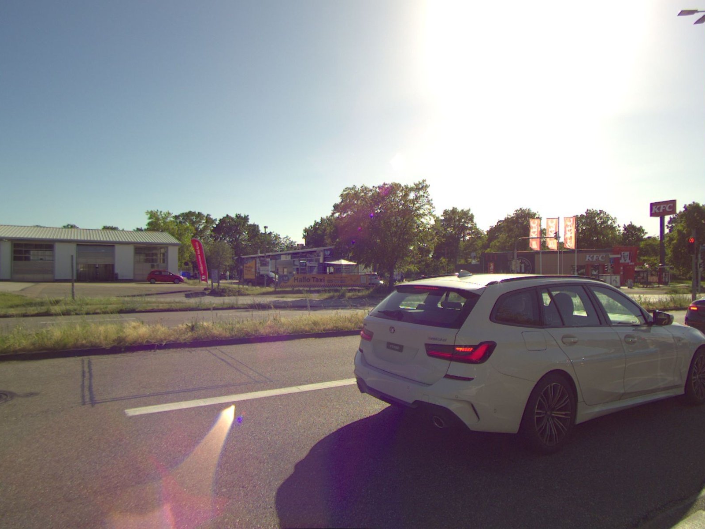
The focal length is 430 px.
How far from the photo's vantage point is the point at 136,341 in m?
7.63

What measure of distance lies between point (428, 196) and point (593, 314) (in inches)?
1154

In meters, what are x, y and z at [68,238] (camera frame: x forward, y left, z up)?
(47.73, 32.24, 2.80)

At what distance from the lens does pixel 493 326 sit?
3.57 m

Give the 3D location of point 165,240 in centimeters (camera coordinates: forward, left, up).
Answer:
(5301, 2334, 282)

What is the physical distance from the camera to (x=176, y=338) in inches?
317

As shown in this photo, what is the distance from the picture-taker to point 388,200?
34325 millimetres

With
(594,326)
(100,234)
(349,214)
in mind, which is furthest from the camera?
(100,234)

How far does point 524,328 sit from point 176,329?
6957 mm

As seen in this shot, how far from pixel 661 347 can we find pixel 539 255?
256ft

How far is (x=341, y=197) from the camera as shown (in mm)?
33724

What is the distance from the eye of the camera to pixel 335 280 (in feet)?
119

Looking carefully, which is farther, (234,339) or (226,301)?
(226,301)

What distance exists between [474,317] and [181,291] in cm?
2882

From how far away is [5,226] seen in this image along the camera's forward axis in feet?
159

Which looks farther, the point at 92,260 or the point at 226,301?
the point at 92,260

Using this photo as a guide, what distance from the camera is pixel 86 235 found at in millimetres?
49381

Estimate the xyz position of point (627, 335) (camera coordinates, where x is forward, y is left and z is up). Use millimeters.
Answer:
(4363, -2678, -669)

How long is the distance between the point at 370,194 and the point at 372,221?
3.03 metres

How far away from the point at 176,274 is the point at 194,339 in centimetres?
4366

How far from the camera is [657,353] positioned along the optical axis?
4751mm

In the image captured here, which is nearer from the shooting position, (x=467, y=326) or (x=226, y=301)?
(x=467, y=326)

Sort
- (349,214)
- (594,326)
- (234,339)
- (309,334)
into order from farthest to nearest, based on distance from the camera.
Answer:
(349,214) > (309,334) > (234,339) > (594,326)
